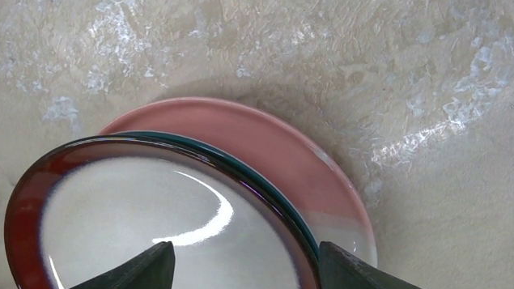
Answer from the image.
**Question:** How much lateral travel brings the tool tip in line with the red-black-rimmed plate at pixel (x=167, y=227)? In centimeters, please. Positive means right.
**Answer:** -4.4

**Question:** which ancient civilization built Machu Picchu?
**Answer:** Machu Picchu was built by the Inca in the 15th century.

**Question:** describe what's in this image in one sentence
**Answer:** A few stacked plates, with a shiny white dark-rimmed one on top and a pink one underneath, sit on a mottled beige-grey surface, with dark gripper tips at the bottom edge.

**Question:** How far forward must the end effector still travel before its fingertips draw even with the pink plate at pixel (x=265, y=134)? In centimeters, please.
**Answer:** 6.6

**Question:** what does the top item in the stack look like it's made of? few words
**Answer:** Glossy glazed ceramic

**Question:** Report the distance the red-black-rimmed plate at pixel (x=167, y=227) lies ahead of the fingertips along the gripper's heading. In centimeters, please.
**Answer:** 4.0

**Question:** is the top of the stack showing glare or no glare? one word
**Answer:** Glare

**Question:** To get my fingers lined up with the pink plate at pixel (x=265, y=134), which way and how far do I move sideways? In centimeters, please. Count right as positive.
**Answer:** +1.1

